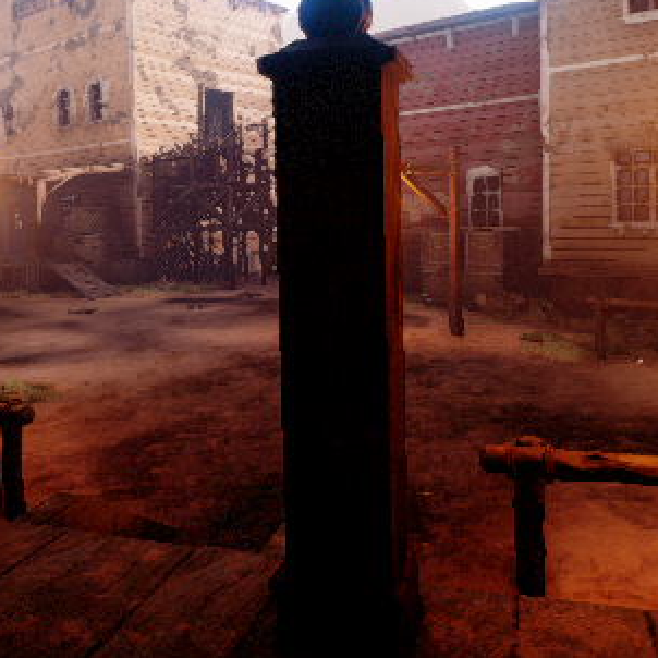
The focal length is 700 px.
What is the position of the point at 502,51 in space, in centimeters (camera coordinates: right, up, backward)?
(438, 709, -1716)

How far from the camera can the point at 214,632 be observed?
213 centimetres

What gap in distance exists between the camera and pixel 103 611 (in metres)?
2.24

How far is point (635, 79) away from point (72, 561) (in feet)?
44.4

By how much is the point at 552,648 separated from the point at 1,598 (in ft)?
5.51

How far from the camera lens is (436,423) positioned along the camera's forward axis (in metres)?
7.59

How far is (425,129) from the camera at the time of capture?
1871cm

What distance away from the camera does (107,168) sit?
2212 centimetres

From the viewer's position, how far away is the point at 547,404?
829cm

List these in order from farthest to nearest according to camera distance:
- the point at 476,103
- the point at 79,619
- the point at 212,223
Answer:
the point at 212,223 > the point at 476,103 > the point at 79,619

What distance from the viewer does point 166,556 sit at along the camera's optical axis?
2.58m

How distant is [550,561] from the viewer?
469cm

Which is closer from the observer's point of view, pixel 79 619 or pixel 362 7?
pixel 362 7

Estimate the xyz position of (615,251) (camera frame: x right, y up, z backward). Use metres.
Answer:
(5.51, 1.58, -13.68)

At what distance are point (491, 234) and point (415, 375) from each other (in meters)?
7.27

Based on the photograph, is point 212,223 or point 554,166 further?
point 212,223

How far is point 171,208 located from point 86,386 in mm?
14573

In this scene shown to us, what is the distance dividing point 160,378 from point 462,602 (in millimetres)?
8049

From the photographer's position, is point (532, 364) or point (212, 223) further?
point (212, 223)

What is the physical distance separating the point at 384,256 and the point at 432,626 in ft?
3.70

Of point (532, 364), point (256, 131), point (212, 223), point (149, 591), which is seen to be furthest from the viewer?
point (256, 131)

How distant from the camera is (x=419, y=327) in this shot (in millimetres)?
13753

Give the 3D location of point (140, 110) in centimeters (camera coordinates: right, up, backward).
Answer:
(-649, 759, -2294)
